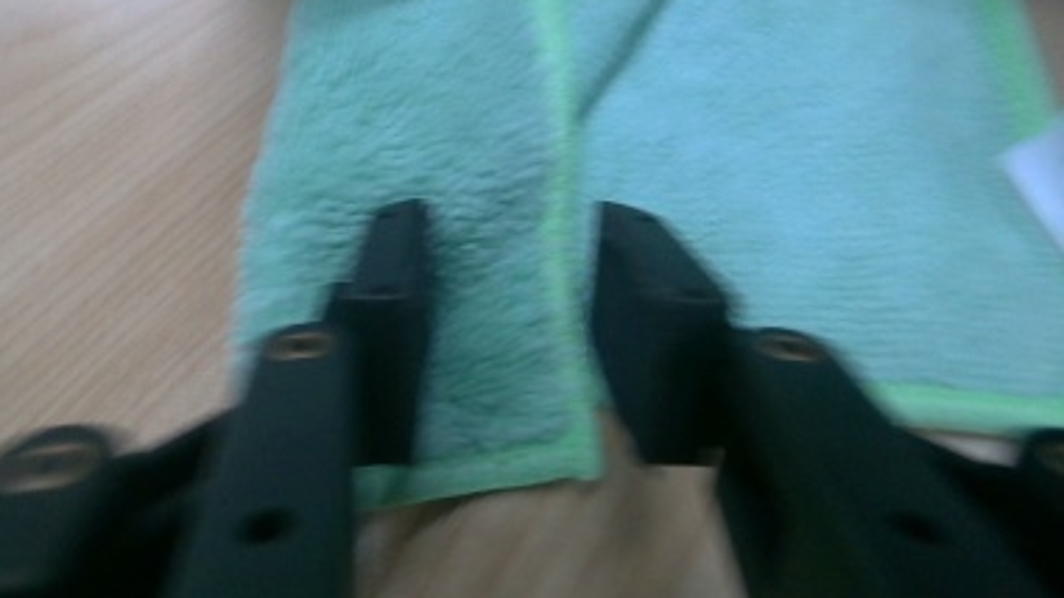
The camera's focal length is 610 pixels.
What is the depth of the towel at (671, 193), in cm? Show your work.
Actual size ≈ 15.5 cm
Endpoints: (246, 229), (994, 166)
Size in the image = √((994 − 246)² + (229 − 166)²) = 751 px
Distance from the camera = focal length × actual size / size in the image = 610 × 15.5 / 751 = 12.6 cm
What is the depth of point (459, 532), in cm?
10.1
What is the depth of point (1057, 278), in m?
0.116
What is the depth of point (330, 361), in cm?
7.1
